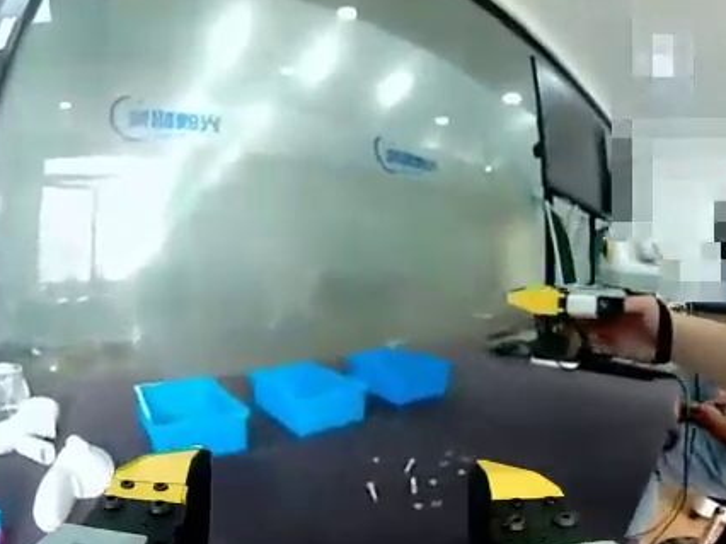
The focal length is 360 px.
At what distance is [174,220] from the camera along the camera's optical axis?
63.1cm

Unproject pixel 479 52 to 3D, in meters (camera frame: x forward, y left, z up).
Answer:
(1.227, -0.480, 0.906)

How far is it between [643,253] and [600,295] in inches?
2.77

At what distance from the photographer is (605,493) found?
245 millimetres

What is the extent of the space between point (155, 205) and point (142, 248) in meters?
0.086

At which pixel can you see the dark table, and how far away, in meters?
[336, 524], 0.246 meters

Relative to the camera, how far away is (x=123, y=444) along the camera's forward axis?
335 millimetres

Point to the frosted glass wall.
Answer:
(285, 200)

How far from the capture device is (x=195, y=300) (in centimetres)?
65.8

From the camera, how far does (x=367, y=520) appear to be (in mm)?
251

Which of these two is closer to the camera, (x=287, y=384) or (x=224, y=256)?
(x=287, y=384)

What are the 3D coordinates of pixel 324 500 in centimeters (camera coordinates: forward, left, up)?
(28.1, 3.3, -20.7)

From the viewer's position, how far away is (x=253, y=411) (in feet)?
1.611

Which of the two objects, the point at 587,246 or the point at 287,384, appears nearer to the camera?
the point at 287,384

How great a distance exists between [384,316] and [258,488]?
67.2cm

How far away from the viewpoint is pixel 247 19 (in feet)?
2.272

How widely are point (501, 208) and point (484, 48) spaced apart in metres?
0.706

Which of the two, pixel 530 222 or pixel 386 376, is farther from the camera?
pixel 530 222

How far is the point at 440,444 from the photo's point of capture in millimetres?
399
